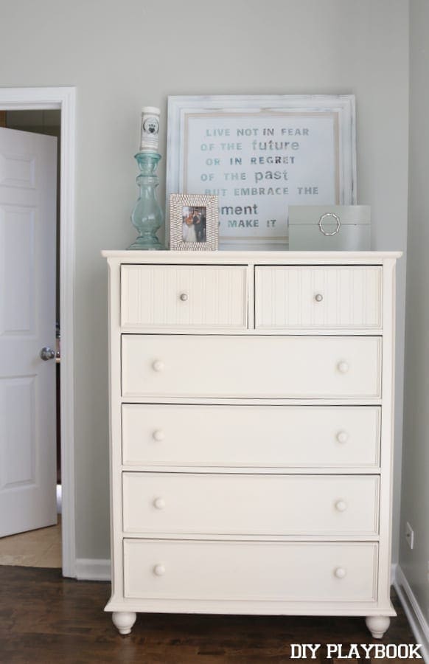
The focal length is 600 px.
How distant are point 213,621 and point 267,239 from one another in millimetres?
1562

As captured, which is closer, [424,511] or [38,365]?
[424,511]

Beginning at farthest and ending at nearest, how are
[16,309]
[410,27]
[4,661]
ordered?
[16,309] > [410,27] > [4,661]

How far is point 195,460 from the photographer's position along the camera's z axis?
217 centimetres

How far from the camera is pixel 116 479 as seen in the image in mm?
2180

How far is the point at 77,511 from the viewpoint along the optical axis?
2.70 metres

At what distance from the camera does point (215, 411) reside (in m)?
2.15

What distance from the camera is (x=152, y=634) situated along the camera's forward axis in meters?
2.27

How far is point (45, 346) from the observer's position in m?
3.24

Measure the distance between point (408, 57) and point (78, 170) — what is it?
58.3 inches

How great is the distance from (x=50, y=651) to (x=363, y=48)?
8.73 feet

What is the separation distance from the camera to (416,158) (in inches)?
96.0

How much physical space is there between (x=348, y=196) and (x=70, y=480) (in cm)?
173

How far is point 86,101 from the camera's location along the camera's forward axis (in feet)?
8.61

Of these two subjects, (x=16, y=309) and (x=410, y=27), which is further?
(x=16, y=309)

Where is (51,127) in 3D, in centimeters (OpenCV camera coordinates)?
(-144, -180, 533)

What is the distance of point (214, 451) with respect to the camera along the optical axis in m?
2.16

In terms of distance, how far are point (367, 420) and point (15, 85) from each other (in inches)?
80.5

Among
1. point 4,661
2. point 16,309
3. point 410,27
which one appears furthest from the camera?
point 16,309

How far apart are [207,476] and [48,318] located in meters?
1.50

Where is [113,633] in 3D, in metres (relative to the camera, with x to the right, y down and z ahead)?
(-0.38, 1.14, 2.28)

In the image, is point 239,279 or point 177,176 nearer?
point 239,279

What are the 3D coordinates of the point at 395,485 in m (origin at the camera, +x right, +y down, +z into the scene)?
(0.79, 0.67, 2.65)
